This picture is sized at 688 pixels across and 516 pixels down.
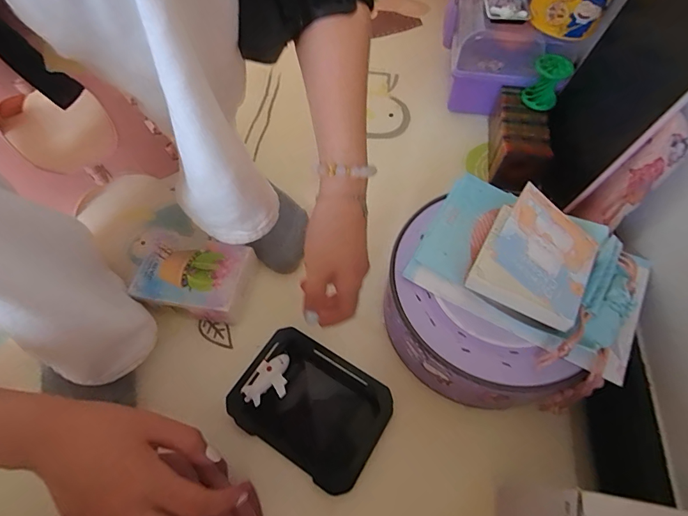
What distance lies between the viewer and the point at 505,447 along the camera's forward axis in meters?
0.369

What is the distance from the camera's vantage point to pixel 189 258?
42.8 cm

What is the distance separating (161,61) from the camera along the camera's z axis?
0.677 feet

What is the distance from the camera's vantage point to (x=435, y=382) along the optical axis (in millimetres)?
375

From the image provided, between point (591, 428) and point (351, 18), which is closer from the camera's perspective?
point (351, 18)

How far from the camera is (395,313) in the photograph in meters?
0.365

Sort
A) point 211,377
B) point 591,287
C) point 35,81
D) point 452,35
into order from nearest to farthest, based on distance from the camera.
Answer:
point 591,287 < point 35,81 < point 211,377 < point 452,35

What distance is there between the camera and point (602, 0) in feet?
1.440

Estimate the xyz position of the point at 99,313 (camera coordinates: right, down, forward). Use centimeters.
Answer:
(-19.7, 4.5, 32.2)

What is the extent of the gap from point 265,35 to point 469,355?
0.290 meters

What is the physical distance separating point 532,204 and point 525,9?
0.318 meters

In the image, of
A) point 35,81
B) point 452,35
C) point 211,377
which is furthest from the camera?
point 452,35

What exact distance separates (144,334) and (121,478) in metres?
0.147

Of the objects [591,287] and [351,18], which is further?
[591,287]

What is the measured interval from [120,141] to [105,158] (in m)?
0.030

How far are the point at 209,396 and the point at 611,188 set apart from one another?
48.3cm

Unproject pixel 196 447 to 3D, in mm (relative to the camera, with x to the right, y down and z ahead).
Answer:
(-110, 142, 297)

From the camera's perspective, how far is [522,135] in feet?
1.634

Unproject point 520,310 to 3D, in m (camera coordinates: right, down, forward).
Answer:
(0.144, 0.042, 0.320)

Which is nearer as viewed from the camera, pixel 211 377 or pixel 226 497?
pixel 226 497

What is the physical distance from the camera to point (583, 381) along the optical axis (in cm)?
32.9

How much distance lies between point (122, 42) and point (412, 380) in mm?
372

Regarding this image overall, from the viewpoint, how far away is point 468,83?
57.5 centimetres
